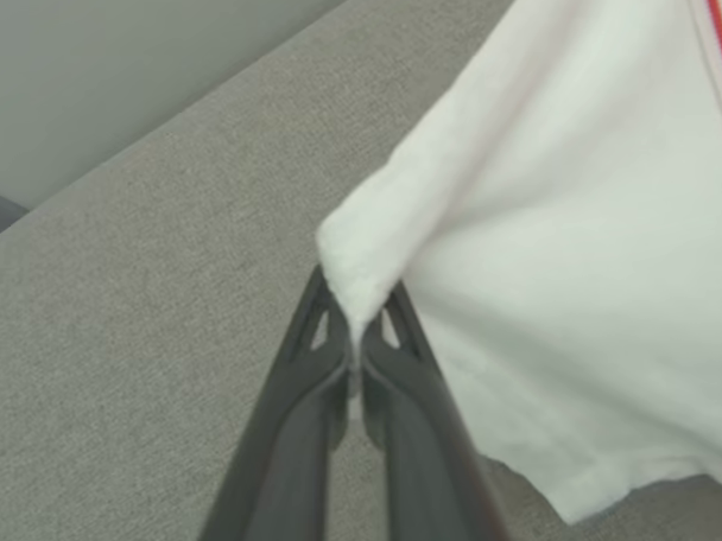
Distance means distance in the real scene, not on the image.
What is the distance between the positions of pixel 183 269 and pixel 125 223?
0.05m

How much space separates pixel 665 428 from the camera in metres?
0.14

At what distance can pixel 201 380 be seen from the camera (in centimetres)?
24.0

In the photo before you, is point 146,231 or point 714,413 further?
point 146,231

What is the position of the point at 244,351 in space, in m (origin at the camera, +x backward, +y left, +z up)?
(-0.238, 0.049, -0.033)

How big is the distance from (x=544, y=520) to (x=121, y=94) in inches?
20.00

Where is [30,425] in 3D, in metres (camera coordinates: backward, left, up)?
(-0.258, 0.151, -0.071)

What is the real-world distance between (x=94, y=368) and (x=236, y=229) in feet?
0.29

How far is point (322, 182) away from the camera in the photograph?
0.26 meters

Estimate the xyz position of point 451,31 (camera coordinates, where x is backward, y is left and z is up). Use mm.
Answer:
(-267, -42, 113)

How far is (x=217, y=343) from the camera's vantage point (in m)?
0.24

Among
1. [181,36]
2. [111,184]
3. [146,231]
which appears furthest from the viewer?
[181,36]

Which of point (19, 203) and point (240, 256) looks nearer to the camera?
point (240, 256)

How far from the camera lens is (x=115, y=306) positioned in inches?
10.48

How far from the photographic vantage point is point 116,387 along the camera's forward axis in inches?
9.85

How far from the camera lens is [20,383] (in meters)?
0.27

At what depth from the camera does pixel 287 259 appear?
247 millimetres

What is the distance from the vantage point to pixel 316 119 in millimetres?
272

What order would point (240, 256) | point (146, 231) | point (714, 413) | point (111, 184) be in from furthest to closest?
point (111, 184) > point (146, 231) > point (240, 256) > point (714, 413)

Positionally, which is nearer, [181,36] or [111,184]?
[111,184]

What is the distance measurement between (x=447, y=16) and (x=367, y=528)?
22.6 centimetres

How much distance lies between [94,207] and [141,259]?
2.24 inches

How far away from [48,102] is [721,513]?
0.56 meters
